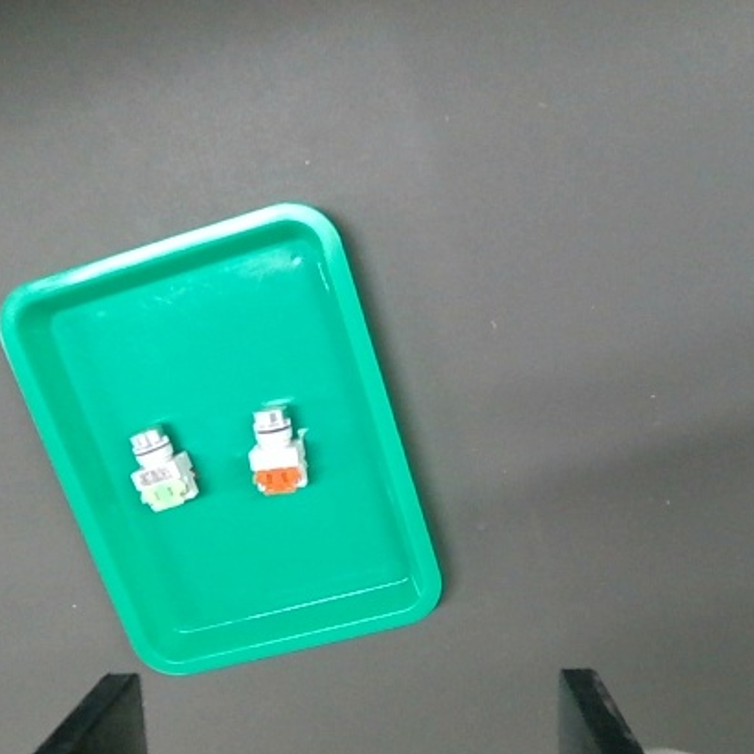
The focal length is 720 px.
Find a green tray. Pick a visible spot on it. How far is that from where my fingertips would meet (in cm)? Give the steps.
Where the fingertips would meet: pixel (354, 718), depth ≈ 16.4 cm
Green tray: pixel (182, 331), depth ≈ 54.2 cm
Forward = object depth - fingertip depth = 54.2 - 16.4 = 37.8 cm
Right of the fingertips ≈ -15.4 cm
Down from the fingertips ≈ -15.2 cm
Straight-line distance = √(forward² + right² + down²) = √(37.8² + (-15.4)² + (-15.2)²) = 43.6 cm
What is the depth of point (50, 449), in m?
0.550
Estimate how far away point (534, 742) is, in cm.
62.8
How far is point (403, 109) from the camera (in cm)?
49.1
